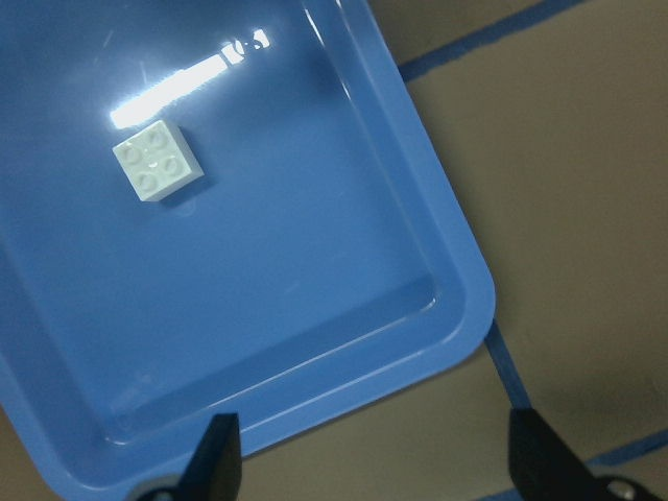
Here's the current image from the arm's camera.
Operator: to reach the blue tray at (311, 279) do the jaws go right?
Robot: nope
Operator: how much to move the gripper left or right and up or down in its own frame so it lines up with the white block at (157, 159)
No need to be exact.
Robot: left by 4 in, up by 4 in
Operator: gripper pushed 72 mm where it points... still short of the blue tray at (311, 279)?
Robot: yep
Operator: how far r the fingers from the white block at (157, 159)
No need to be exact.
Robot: approx. 7 in
